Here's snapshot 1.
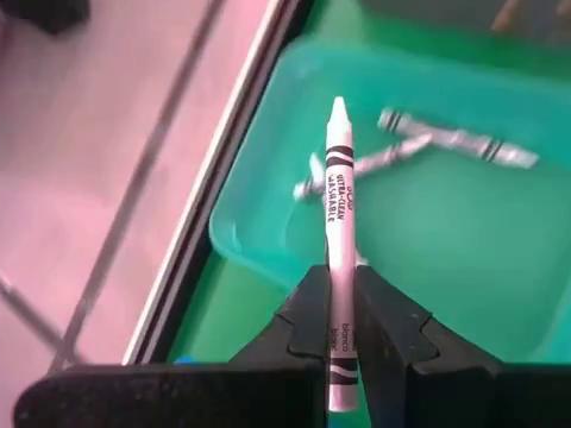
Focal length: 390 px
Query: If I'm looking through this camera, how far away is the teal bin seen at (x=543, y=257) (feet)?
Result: roughly 0.6 ft
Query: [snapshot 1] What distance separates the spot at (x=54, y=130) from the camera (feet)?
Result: roughly 6.4 ft
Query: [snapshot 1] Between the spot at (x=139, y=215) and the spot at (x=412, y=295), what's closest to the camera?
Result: the spot at (x=412, y=295)
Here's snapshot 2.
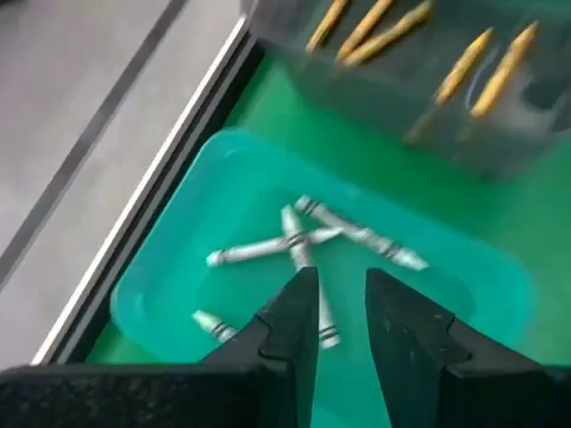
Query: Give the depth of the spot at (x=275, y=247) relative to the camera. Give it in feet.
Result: roughly 0.9 ft
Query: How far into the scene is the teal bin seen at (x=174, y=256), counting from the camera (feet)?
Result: roughly 0.8 ft
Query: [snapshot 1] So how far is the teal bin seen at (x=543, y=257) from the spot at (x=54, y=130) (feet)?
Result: roughly 7.3 ft
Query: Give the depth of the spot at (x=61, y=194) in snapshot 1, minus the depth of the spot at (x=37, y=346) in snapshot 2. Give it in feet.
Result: 1.6 ft
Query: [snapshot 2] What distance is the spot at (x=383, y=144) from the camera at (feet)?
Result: roughly 0.9 ft
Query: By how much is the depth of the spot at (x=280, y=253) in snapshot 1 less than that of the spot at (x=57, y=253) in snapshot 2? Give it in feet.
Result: 3.8 ft
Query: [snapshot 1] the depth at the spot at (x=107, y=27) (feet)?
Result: roughly 6.3 ft
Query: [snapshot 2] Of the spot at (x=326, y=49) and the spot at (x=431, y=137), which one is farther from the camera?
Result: the spot at (x=326, y=49)
